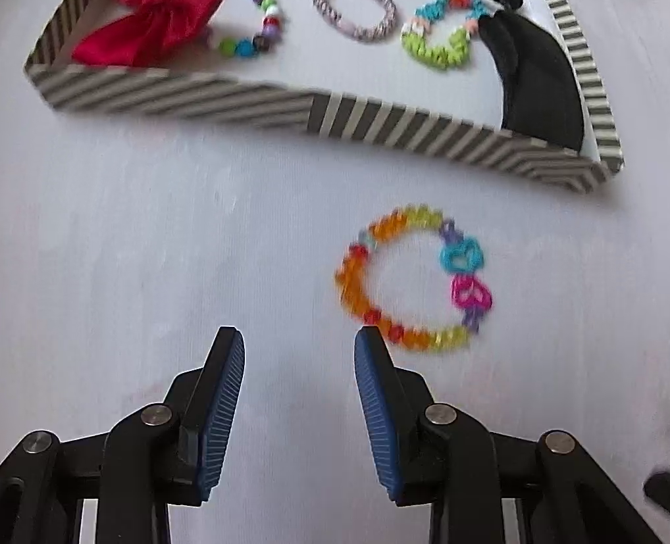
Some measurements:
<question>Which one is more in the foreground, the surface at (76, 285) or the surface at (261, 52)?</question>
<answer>surface at (76, 285)</answer>
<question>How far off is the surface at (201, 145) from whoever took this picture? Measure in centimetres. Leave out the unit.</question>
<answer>18.0</answer>
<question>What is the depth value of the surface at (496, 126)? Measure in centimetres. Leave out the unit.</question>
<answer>21.7</answer>
